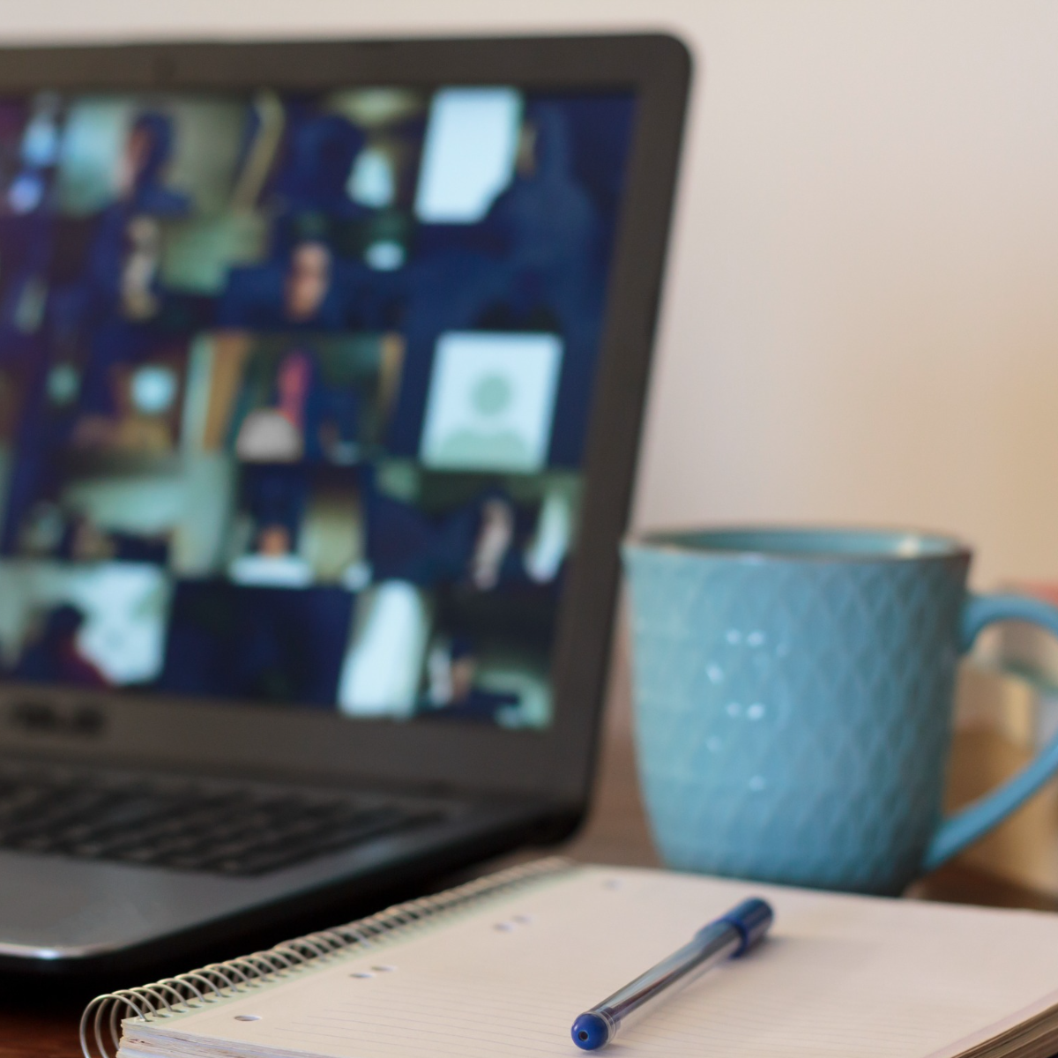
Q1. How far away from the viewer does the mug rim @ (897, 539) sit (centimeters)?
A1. 65.9 cm, roughly.

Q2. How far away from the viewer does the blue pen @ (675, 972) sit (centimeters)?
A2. 50.0 cm, roughly.

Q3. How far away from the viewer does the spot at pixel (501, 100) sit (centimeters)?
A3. 74.6 cm, roughly.

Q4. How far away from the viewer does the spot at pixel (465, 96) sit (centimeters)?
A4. 75.1 cm, roughly.

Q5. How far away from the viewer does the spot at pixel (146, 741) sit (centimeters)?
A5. 72.6 cm, roughly.

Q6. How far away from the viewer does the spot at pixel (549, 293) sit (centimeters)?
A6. 73.1 cm, roughly.

